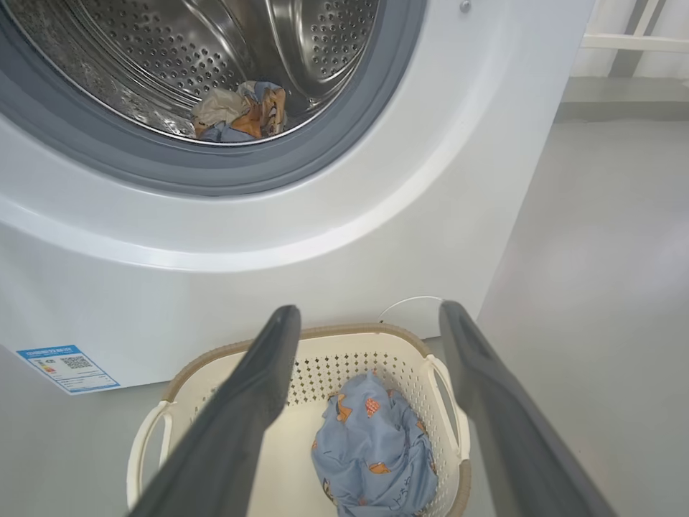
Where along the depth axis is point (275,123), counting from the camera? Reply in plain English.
49.3 centimetres or so.
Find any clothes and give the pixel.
(372,452)
